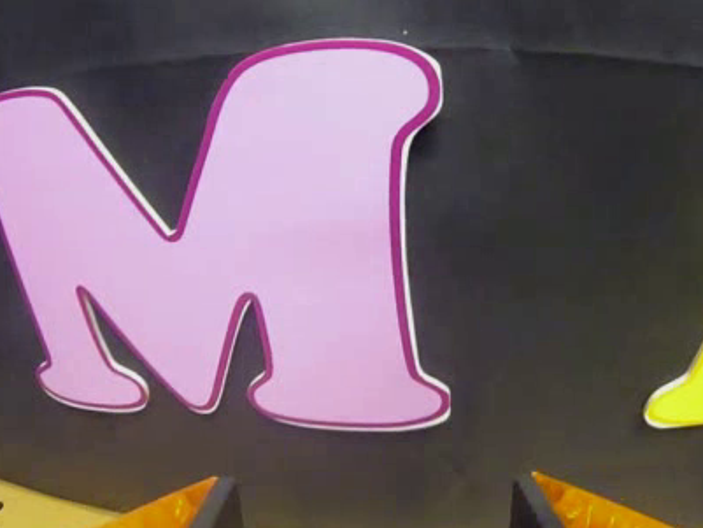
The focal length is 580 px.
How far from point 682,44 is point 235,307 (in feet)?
1.068

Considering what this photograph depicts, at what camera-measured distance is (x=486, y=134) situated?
0.289 m

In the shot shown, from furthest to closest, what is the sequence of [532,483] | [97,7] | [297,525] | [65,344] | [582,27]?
[297,525] > [65,344] > [97,7] > [582,27] > [532,483]

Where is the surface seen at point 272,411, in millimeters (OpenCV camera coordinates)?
(-60, 126, 410)

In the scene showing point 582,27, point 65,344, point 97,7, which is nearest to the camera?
point 582,27

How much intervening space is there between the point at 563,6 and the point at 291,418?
0.361 m

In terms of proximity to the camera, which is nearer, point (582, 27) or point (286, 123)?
point (582, 27)

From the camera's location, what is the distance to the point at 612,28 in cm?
24.9

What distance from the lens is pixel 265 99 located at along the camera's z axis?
0.965 ft

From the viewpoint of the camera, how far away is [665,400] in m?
0.358

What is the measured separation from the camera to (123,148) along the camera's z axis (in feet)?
1.054

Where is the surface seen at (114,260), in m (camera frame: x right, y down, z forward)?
(-0.160, -0.002, 0.359)

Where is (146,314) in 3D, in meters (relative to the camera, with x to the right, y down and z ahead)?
(-0.144, 0.041, 0.378)

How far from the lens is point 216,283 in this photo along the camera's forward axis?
1.165 feet

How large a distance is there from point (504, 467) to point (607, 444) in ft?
0.285

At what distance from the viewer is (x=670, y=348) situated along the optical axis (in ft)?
1.101

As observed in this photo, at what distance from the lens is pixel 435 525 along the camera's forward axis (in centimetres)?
49.1

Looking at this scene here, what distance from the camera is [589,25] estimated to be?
0.251 metres

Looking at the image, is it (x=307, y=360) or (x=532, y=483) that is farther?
(x=307, y=360)

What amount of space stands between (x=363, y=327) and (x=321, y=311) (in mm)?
29

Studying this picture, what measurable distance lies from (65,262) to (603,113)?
36.4cm

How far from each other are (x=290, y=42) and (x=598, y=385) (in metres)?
0.320

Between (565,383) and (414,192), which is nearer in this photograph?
(414,192)
